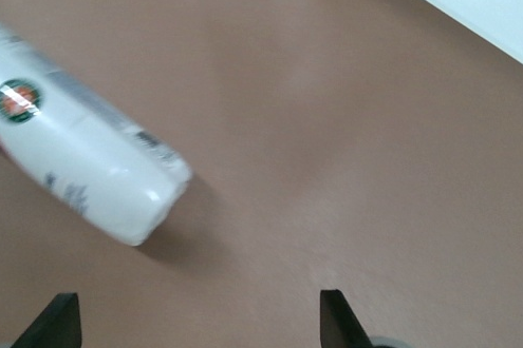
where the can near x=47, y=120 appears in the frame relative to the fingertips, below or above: above
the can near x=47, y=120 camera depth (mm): 252
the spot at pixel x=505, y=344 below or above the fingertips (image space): below
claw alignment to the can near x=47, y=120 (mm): 100 to the left, then 67 up
